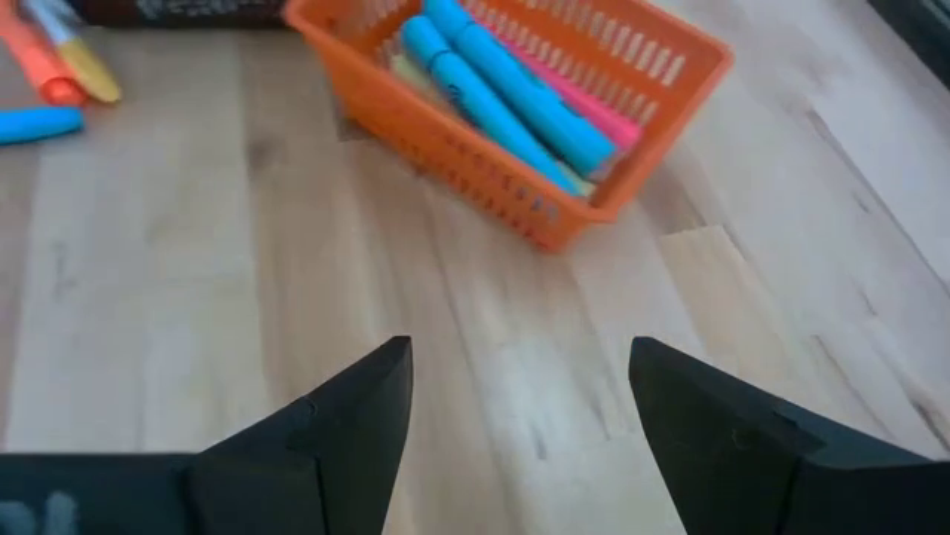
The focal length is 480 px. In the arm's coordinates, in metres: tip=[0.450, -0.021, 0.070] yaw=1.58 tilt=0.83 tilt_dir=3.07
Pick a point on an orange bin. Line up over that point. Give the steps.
Orange bin: pixel (641, 60)
Spot straight below the gripper: (485, 415)
Error right in the picture ≈ 0.069 m
Error up in the picture ≈ 0.154 m
Picture right, in the arm's axes = (cos(yaw), sin(yaw)) = (cos(1.58), sin(1.58)) = (-0.009, 1.000)
Picture up, in the arm's axes = (-sin(yaw), cos(yaw)) = (-1.000, -0.009)
Move = error right * picture right + error up * picture up = 0.069 * (-0.009, 1.000) + 0.154 * (-1.000, -0.009) = (-0.155, 0.068) m
New position = tip + move = (0.450, -0.021) + (-0.155, 0.068) = (0.295, 0.047) m
Length of the move = sqrt((-0.155)^2 + 0.068^2) = 0.169 m
Lined up to begin with (within 0.02 m)? 0.169 >= 0.02, so no
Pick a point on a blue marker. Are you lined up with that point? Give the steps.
Blue marker: pixel (572, 135)
Spot straight below the gripper: (485, 415)
Error right in the picture ≈ 0.033 m
Error up in the picture ≈ 0.108 m
Picture right, in the arm's axes = (cos(yaw), sin(yaw)) = (cos(1.58), sin(1.58)) = (-0.009, 1.000)
Picture up, in the arm's axes = (-sin(yaw), cos(yaw)) = (-1.000, -0.009)
Move = error right * picture right + error up * picture up = 0.033 * (-0.009, 1.000) + 0.108 * (-1.000, -0.009) = (-0.108, 0.032) m
New position = tip + move = (0.450, -0.021) + (-0.108, 0.032) = (0.342, 0.011) m
Length of the move = sqrt((-0.108)^2 + 0.032^2) = 0.113 m
Lined up (within 0.02 m)? 0.113 >= 0.02, so no
